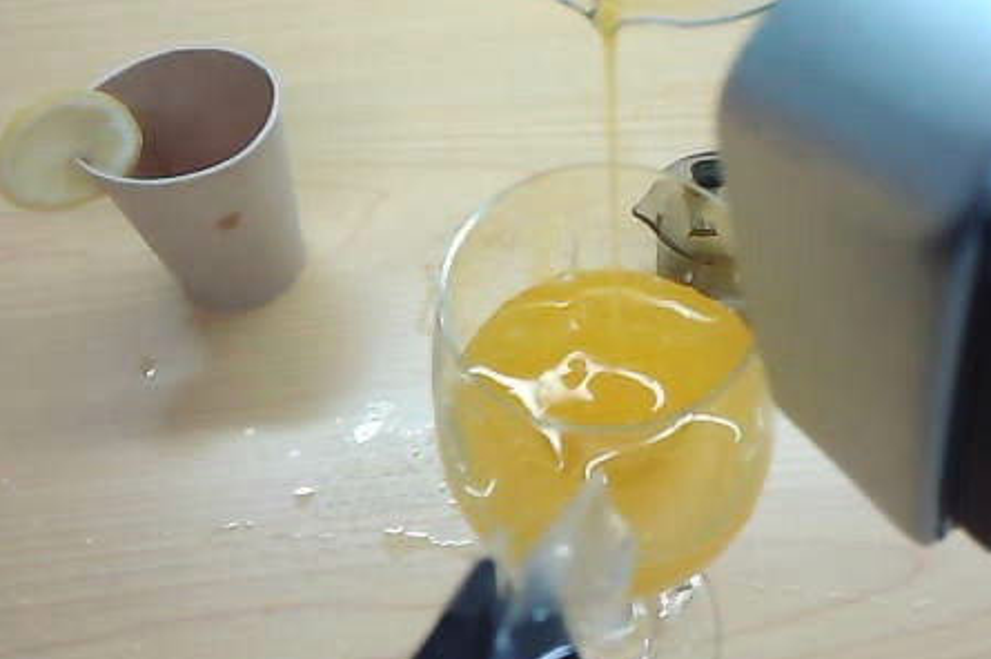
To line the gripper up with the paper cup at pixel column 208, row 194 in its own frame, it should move 13.8 cm left and 9.9 cm down.
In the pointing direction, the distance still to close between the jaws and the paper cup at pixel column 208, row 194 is 25.8 cm.
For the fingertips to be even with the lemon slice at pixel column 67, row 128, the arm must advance 25.8 cm.
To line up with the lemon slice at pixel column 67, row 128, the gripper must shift left.
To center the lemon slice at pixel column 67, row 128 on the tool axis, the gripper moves 18.2 cm left and 7.3 cm down.
